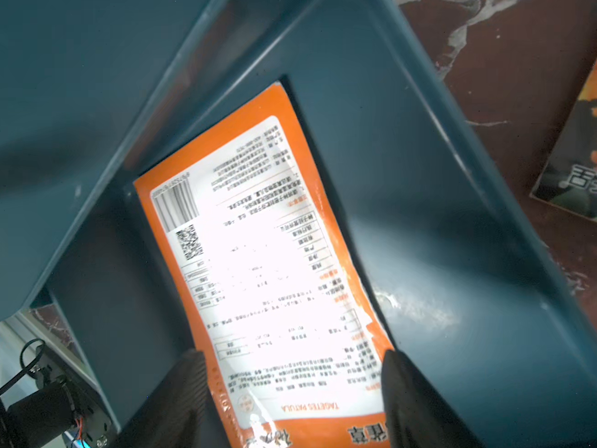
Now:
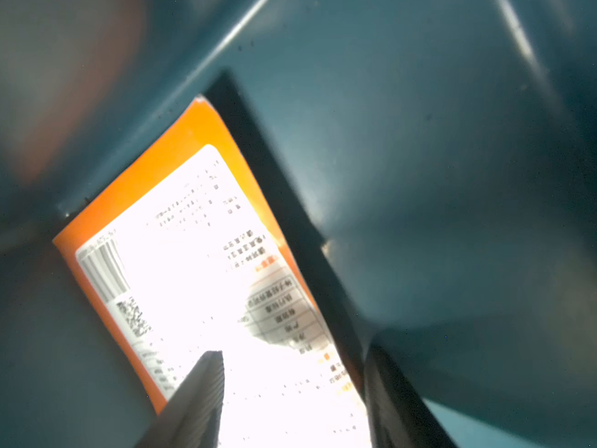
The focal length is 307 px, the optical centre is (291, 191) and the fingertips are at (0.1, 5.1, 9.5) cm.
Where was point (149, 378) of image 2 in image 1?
[189, 296]
